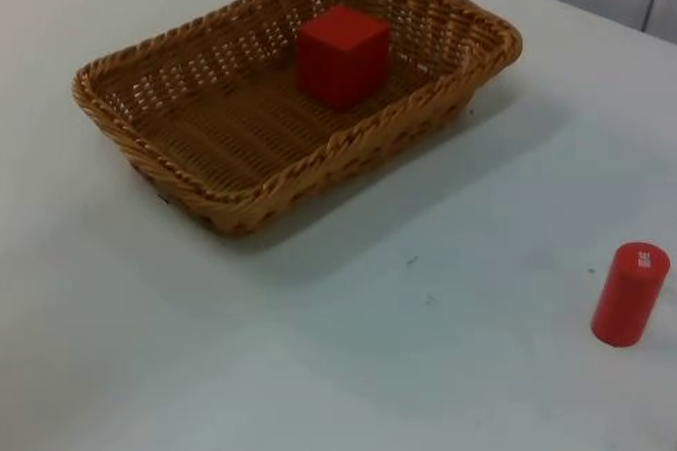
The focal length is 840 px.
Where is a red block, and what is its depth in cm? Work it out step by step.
Location: (341, 44)
Endpoints: (297, 57), (388, 57)
Size in pixels = 388 - 297 = 91 px
Actual size ≈ 6.7 cm
Distance from the camera = focal length * actual size / size in pixels = 840 * 6.7 / 91 = 61.8 cm
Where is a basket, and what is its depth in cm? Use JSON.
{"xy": [203, 108], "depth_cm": 64.0}
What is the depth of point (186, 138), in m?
0.616
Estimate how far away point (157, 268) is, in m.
0.547
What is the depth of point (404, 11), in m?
0.665
